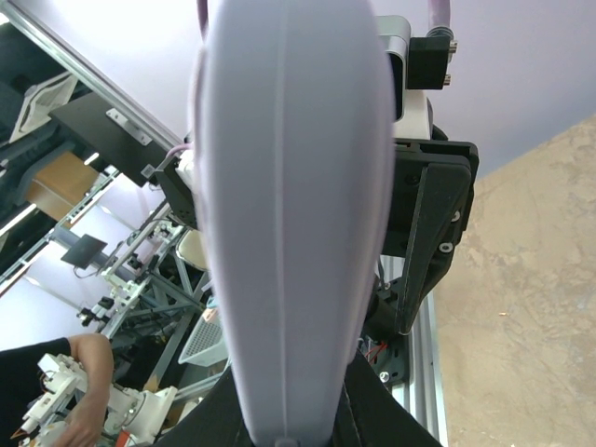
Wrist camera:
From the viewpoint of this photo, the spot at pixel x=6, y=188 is 369.0 cm away.
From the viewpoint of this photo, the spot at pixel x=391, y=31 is 15.2 cm away.
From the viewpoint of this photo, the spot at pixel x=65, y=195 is 369.5 cm away.
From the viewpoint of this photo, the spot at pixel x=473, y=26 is 58.3 cm away.
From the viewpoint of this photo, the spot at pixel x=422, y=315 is 58.2 cm away.
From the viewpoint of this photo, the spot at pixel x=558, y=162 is 57.1 cm away.
